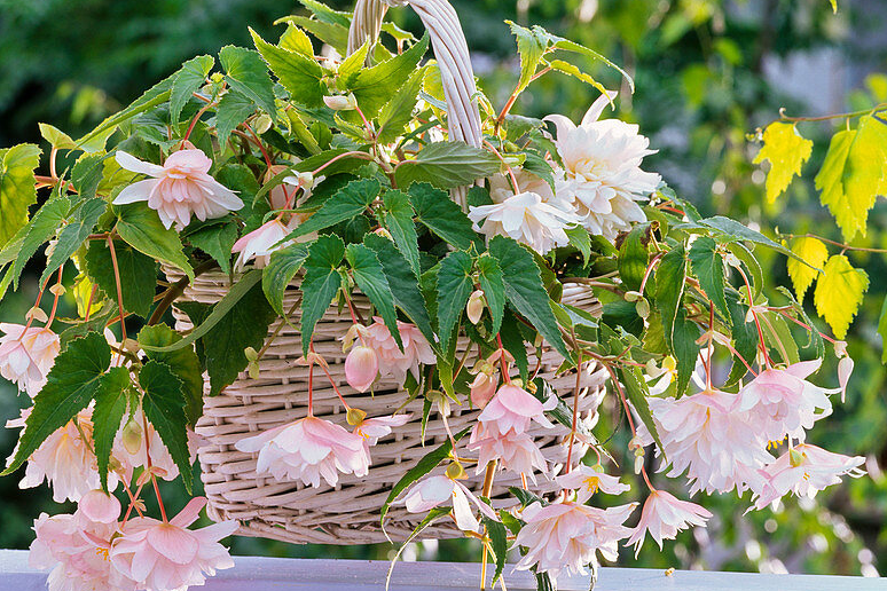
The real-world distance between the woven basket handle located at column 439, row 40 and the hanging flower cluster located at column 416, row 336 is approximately 19 centimetres.
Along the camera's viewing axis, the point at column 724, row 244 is 107 centimetres out.
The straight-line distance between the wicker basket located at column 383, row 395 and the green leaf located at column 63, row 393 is 21 centimetres.
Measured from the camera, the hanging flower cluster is 104 centimetres away.
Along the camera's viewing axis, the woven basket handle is 109 centimetres out.
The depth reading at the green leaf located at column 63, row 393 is 105 centimetres.
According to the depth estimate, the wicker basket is 111 centimetres from the camera.
